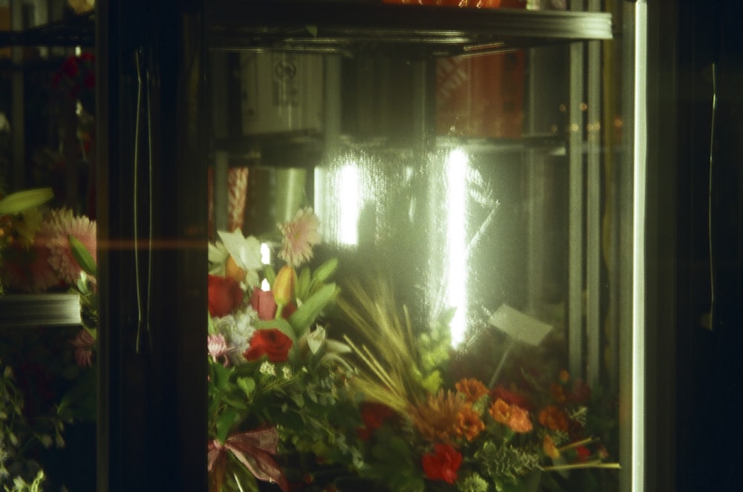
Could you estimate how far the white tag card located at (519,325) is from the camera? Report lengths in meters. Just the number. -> 2.169
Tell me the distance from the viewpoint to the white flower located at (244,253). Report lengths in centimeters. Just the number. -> 202.8
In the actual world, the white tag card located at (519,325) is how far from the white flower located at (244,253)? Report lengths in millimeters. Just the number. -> 446
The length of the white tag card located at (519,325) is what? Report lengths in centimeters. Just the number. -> 8.9
